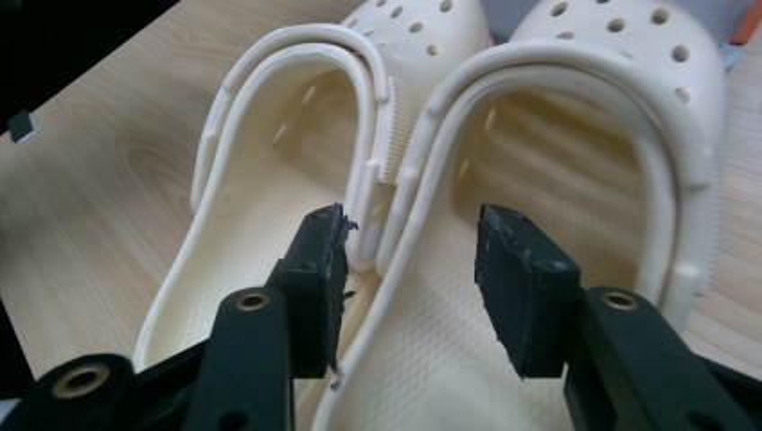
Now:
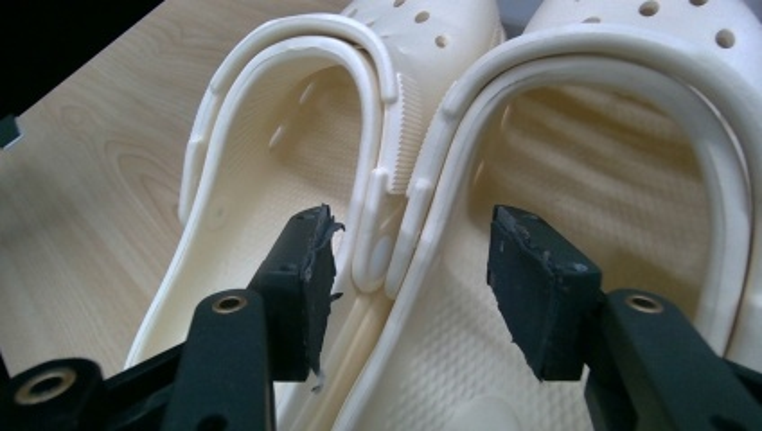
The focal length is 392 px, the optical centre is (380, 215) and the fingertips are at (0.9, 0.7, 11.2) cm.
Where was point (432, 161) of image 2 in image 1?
[418, 153]
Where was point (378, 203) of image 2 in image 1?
[370, 191]
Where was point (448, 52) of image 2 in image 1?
[438, 60]
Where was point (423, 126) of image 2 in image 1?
[411, 124]
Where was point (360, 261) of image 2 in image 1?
[354, 243]
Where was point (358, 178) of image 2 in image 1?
[353, 169]
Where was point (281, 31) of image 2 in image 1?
[288, 38]
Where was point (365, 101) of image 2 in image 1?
[361, 101]
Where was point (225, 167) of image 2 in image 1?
[234, 159]
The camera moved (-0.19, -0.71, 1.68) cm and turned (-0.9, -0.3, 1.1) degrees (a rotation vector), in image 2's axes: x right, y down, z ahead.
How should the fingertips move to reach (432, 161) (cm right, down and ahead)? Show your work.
Match in image 1: (418, 153)
Lens distortion: small
With the camera's turn undone = (418, 153) rotated by (0.9, 0.3, -1.1) degrees = (419, 146)
Parallax in y = 146 - 161 = -15 px
Pixels from centre = 146 - 215 = -69 px
Depth = (focal length * move down - pixels from centre * move ahead) / parallax = (392 * (-0.71) - (-69) * 1.68) / (-15) = (-278.32 - (-115.92)) / (-15) = -162.4 / (-15) = 10.8 cm
Right of the camera = (x - centre x) * depth / focal length = (432 - 380) * 10.8 / 392 = 1.4 cm
Down from the camera = (y - centre y) * depth / focal length = (161 - 215) * 10.8 / 392 = -1.5 cm
From the fingertips = (right, down, depth) - fingertips = (1.4, -1.5, 10.8) - (0.9, 0.7, 11.2) = (0.5, -2.2, -0.4) cm
Between the fingers? no
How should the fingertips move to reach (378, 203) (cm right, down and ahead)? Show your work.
Match in image 1: (370, 191)
Lens distortion: small
With the camera's turn undone = (370, 191) rotated by (0.9, 0.3, -1.1) degrees = (372, 185)
Parallax in y = 185 - 203 = -18 px
Pixels from centre = 185 - 215 = -30 px
Depth = (focal length * move down - pixels from centre * move ahead) / parallax = (392 * (-0.71) - (-30) * 1.68) / (-18) = (-278.32 - (-50.4)) / (-18) = -227.92 / (-18) = 12.7 cm
Right of the camera = (x - centre x) * depth / focal length = (378 - 380) * 12.7 / 392 = -0.1 cm
Down from the camera = (y - centre y) * depth / focal length = (203 - 215) * 12.7 / 392 = -0.4 cm
From the fingertips = (right, down, depth) - fingertips = (-0.1, -0.4, 12.7) - (0.9, 0.7, 11.2) = (-1.0, -1.1, 1.5) cm
Between the fingers? no
